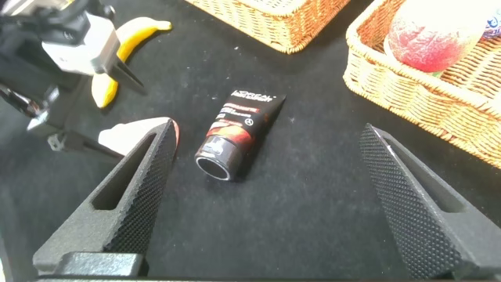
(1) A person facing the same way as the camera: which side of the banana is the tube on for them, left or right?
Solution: right
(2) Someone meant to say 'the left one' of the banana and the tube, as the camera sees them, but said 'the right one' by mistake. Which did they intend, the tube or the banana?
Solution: the banana
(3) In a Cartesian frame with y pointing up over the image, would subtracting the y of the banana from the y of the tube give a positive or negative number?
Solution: negative
